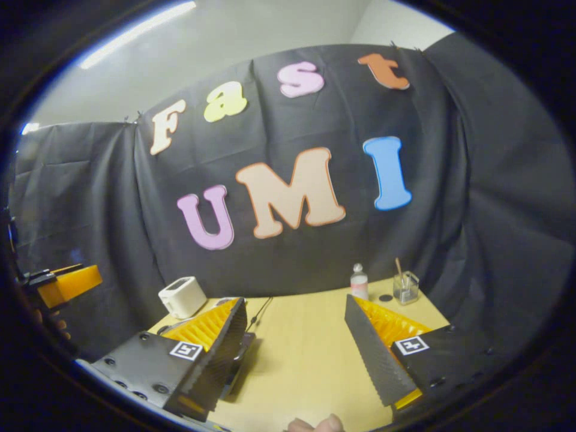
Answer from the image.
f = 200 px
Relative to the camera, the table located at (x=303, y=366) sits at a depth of 35.2 cm.
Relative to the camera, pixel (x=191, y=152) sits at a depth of 70.5 cm.
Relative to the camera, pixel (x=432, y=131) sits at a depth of 55.4 cm.
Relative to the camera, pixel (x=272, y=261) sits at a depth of 75.5 cm.
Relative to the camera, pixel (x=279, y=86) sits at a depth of 63.3 cm.
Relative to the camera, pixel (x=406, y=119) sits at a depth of 57.5 cm.
